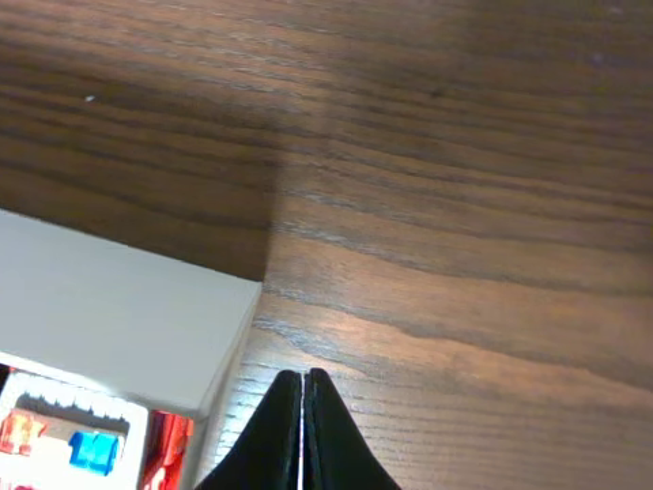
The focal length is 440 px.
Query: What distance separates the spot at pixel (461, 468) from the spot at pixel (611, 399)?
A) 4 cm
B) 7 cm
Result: B
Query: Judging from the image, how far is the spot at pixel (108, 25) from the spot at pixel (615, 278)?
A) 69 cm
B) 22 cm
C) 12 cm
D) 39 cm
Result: B
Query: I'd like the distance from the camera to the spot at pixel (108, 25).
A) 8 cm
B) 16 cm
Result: B
